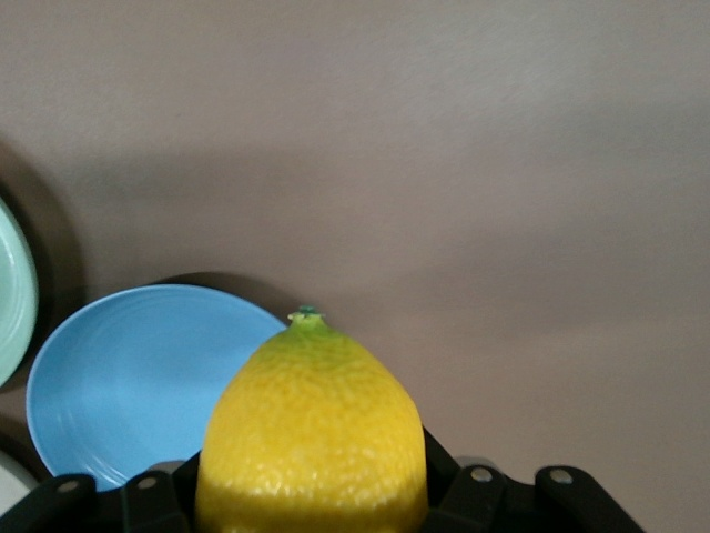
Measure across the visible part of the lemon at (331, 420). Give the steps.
True span ≈ 5.4 cm
Edge pixels: (210, 420), (419, 420)
Apparent span = 419 − 210 = 209 px
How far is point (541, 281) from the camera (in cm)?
30.5
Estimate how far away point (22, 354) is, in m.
0.263
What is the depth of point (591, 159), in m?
0.281
